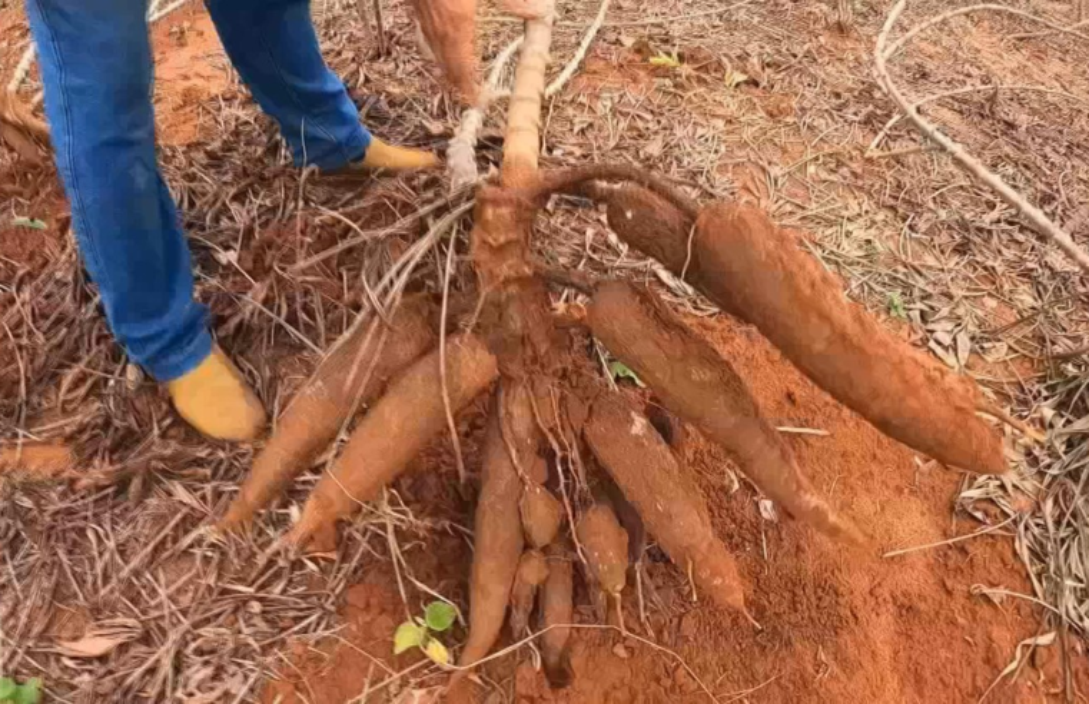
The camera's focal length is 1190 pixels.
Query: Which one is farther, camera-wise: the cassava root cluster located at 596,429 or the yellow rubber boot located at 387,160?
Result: the yellow rubber boot
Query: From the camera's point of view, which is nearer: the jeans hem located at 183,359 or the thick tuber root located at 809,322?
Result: the thick tuber root
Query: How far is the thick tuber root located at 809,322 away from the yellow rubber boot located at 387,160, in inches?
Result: approx. 41 in
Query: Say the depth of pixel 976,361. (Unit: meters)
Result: approx. 2.21 m
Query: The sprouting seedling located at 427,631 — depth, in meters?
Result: approx. 1.75 m
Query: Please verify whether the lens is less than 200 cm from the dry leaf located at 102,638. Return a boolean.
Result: true
